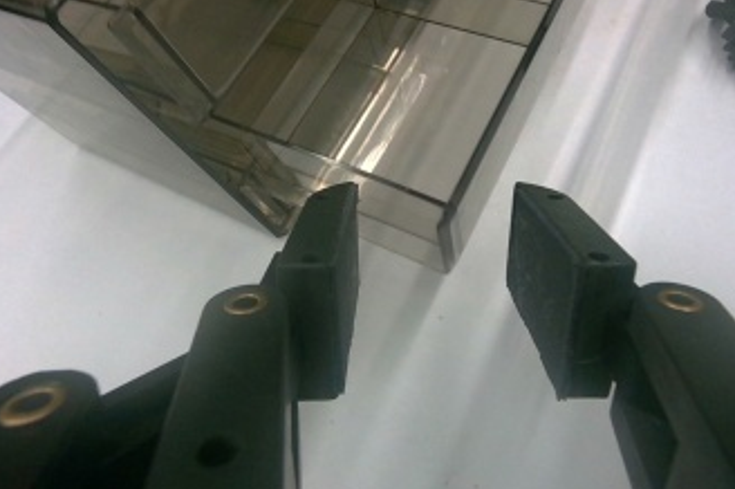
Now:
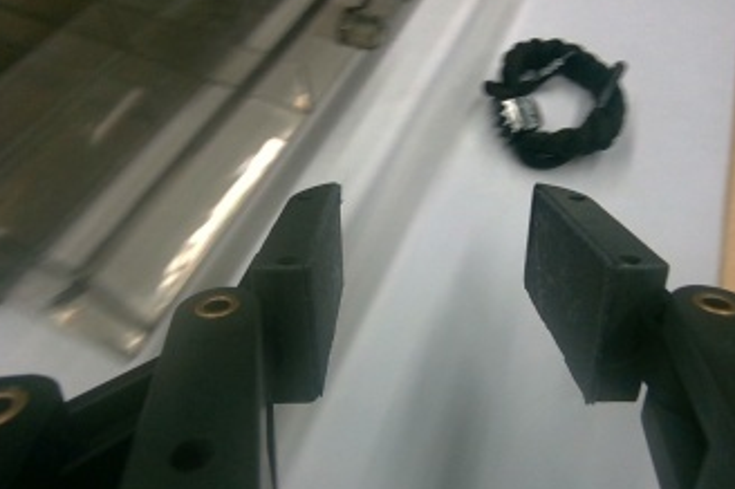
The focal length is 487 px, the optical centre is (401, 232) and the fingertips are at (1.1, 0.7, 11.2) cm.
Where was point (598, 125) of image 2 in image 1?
out of view
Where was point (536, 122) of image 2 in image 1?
out of view
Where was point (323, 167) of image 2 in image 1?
[546, 103]
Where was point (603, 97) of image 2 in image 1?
out of view
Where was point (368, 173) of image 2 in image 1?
[590, 105]
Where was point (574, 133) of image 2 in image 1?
out of view
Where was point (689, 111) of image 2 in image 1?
out of view
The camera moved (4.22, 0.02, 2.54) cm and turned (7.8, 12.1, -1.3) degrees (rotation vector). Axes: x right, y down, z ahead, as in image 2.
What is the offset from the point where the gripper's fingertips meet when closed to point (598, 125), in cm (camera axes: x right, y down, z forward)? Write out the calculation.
In image 1: out of view, so can't triangulate
Depth ≈ 15.8 cm
Right of the camera = (x - centre x) · depth / focal length = (598 - 401) · 15.8 / 487 = 6.4 cm
Down from the camera = (y - centre y) · depth / focal length = (125 - 232) · 15.8 / 487 = -3.5 cm
From the fingertips = (right, down, depth) - fingertips = (6.4, -3.5, 15.8) - (1.1, 0.7, 11.2) = (5.3, -4.2, 4.6) cm
Between the fingers? no
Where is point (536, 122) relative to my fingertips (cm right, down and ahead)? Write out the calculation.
In image 1: out of view, so can't triangulate
Depth ≈ 16.2 cm
Right of the camera = (x - centre x) · depth / focal length = (536 - 401) · 16.2 / 487 = 4.5 cm
Down from the camera = (y - centre y) · depth / focal length = (122 - 232) · 16.2 / 487 = -3.7 cm
From the fingertips = (right, down, depth) - fingertips = (4.5, -3.7, 16.2) - (1.1, 0.7, 11.2) = (3.4, -4.4, 5.0) cm
Between the fingers? no
